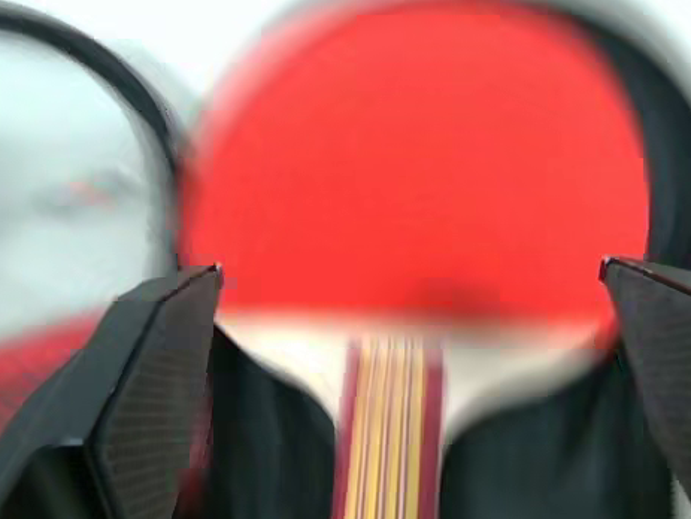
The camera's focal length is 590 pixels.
Prompt: How much distance separates the camera from pixel (293, 345)? I need it in centimetres.
Response: 19.6 cm

Prompt: the camera and pixel (141, 304) more than 10 cm apart? (Y/N)
Response: N

Prompt: I'd like to know the distance between pixel (293, 351) and pixel (497, 348). I need it in centimetres.
Response: 6.6 cm

Prompt: How far is pixel (497, 348) from where the picture was taken? I need it in centimetres.
Response: 18.6 cm

Prompt: Estimate how far pixel (293, 410) lies from pixel (103, 494) in the physical scene. I need it in centimetres.
Response: 12.9 cm

